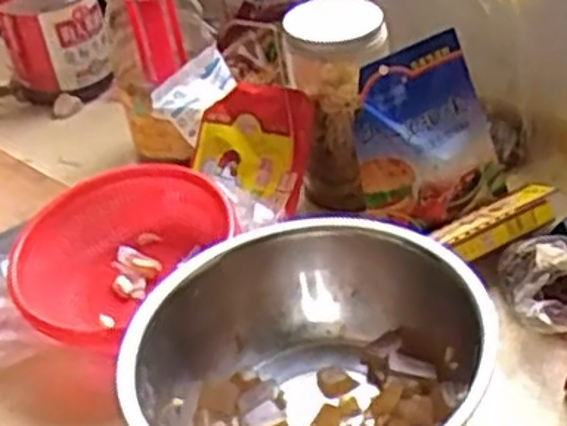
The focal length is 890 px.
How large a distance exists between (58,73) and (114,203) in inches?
10.92

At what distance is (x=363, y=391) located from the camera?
2.224 feet

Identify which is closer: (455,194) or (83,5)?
(455,194)

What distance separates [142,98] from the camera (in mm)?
866

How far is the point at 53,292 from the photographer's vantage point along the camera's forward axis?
748 millimetres

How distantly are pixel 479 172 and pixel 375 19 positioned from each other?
0.529 ft

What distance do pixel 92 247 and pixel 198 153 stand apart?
0.131 meters

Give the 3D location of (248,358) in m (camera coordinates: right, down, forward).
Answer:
(-0.024, 0.106, 0.665)

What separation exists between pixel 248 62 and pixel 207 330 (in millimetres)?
448

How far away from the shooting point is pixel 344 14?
782mm

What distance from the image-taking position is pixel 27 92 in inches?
40.96

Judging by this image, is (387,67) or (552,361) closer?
(552,361)

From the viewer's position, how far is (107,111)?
1029mm

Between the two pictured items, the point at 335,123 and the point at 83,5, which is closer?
the point at 335,123

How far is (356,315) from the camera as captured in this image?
27.76 inches

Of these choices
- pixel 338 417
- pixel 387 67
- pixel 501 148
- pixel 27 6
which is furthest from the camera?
pixel 27 6

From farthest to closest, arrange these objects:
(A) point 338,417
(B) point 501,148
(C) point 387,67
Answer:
(B) point 501,148
(C) point 387,67
(A) point 338,417

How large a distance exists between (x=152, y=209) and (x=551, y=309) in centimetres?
34.8

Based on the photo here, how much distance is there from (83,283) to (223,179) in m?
0.146

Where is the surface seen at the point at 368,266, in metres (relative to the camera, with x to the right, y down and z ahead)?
(0.066, 0.042, 0.692)

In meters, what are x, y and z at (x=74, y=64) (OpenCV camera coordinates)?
(-0.221, -0.161, 1.009)

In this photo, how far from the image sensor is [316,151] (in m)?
0.817

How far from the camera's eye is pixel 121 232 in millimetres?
789
